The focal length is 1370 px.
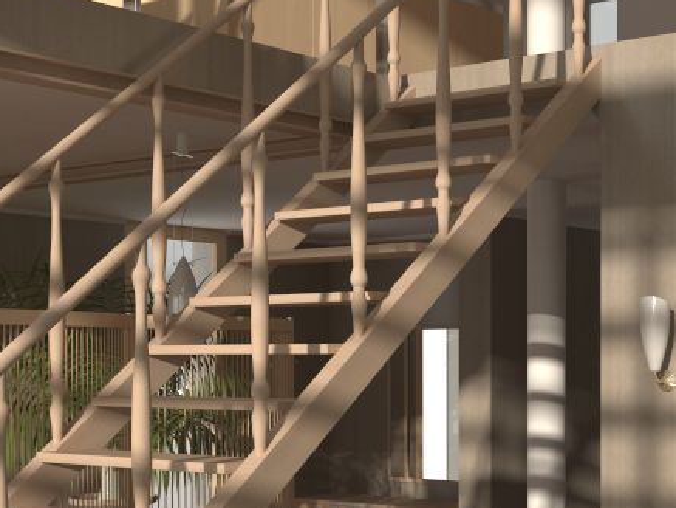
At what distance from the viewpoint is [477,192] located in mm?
4780

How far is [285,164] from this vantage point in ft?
21.8

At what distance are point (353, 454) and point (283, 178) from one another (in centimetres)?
390

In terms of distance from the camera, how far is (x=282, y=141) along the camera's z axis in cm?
639

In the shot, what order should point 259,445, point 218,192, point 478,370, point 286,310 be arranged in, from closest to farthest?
point 259,445, point 218,192, point 478,370, point 286,310

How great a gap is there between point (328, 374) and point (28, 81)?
150 cm

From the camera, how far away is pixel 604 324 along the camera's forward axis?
5245 mm

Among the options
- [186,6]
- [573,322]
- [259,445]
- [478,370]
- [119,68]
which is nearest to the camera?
[259,445]

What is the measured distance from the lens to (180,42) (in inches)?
205

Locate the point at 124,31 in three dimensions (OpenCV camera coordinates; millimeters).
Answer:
(-731, -765, 5015)

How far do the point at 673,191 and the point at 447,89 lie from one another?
104cm

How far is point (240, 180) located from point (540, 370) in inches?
72.0

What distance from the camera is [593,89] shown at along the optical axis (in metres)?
5.28

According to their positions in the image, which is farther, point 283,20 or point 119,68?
point 283,20

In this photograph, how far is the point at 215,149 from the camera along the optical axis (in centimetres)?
665

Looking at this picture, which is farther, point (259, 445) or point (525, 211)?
point (525, 211)

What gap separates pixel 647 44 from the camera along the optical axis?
520cm

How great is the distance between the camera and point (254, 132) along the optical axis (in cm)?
397

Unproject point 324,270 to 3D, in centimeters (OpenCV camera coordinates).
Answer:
(-10, 13, 1076)

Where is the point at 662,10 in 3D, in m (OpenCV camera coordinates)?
(2.20, -1.65, 9.28)

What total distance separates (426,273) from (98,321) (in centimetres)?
121

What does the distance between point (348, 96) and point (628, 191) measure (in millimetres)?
1305

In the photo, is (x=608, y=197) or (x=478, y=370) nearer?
(x=608, y=197)
